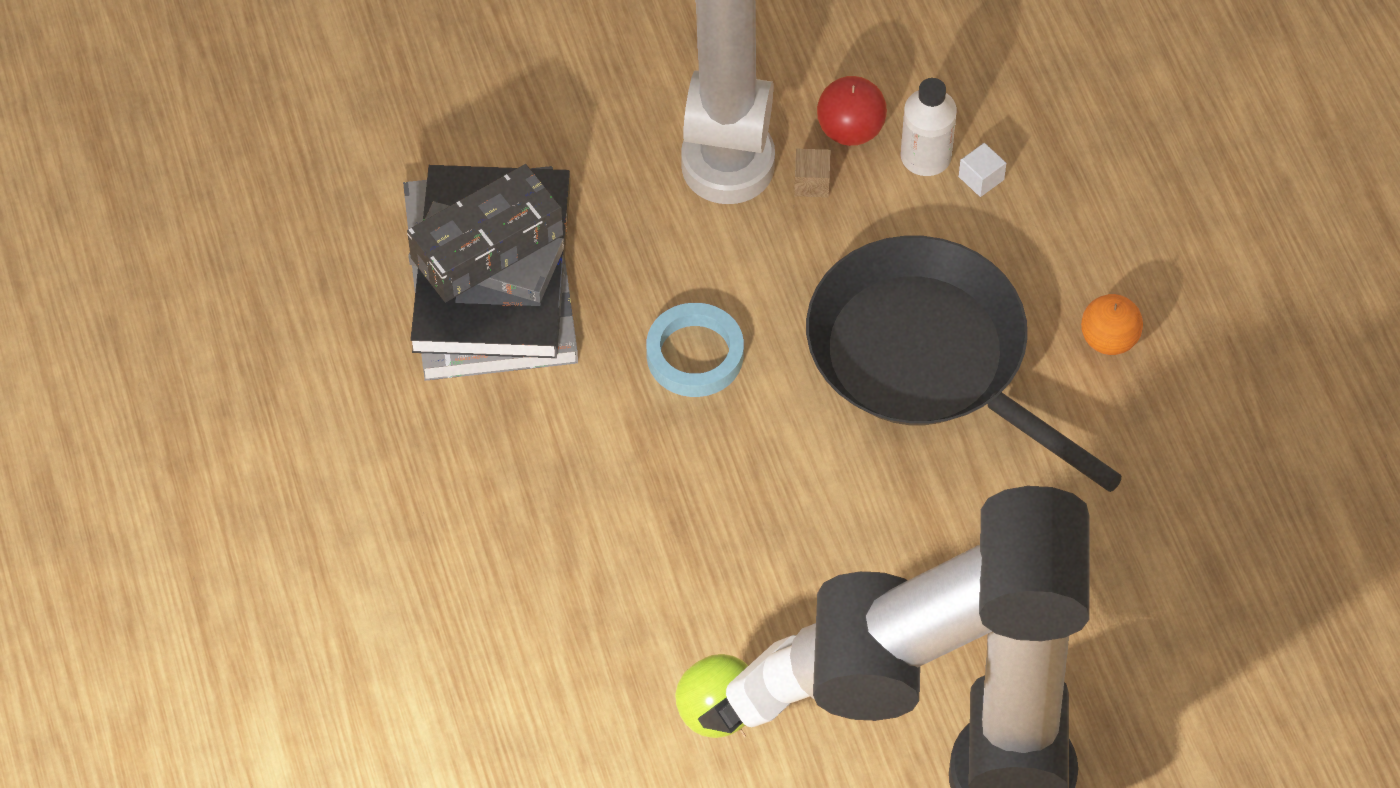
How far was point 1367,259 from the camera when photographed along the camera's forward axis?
380.6 cm

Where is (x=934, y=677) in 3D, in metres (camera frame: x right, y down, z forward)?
(0.242, 0.293, 3.542)

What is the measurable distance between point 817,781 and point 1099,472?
0.443 m

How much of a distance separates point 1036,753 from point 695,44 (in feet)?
3.373

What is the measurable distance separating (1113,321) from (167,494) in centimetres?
103.1

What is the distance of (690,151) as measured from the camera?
3838 millimetres

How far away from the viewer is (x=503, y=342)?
12.108 feet

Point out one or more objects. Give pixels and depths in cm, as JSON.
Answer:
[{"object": "cube", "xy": [982, 169], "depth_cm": 382.4}, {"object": "box", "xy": [485, 232], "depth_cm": 367.0}]

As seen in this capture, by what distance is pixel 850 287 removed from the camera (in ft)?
12.368

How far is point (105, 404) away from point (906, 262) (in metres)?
0.888

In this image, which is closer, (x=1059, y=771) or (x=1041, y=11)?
(x=1059, y=771)

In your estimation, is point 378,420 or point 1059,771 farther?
point 378,420

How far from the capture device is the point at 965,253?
376.1 cm

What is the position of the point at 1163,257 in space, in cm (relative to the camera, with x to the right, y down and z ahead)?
(51.5, -15.2, 380.7)

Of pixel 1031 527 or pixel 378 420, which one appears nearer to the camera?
pixel 1031 527

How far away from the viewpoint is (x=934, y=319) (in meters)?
3.761

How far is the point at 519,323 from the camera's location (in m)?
3.703

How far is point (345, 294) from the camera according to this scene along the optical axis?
3.783 metres
